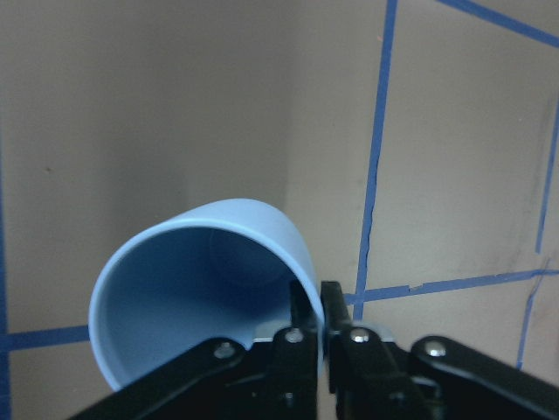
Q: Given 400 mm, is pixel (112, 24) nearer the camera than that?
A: Yes
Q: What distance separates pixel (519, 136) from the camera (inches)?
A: That's 15.6 in.
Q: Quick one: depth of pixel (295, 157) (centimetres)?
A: That's 27.8 cm.
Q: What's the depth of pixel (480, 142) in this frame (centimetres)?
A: Its depth is about 36.9 cm.
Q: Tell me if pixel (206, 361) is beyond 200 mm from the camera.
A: No
